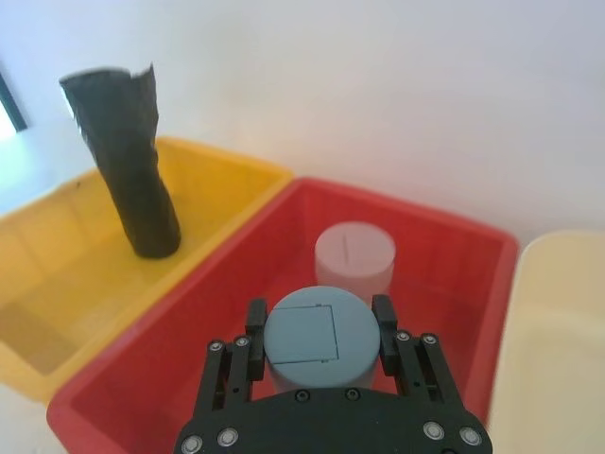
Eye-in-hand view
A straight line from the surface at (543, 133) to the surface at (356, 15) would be 180 millimeters long.
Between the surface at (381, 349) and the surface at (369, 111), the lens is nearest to the surface at (381, 349).
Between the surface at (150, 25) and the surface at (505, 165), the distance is 416 millimeters.
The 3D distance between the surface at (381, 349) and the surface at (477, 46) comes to 246 millimeters.
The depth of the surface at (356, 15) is 315 millimeters.
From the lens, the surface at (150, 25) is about 434 millimeters away.
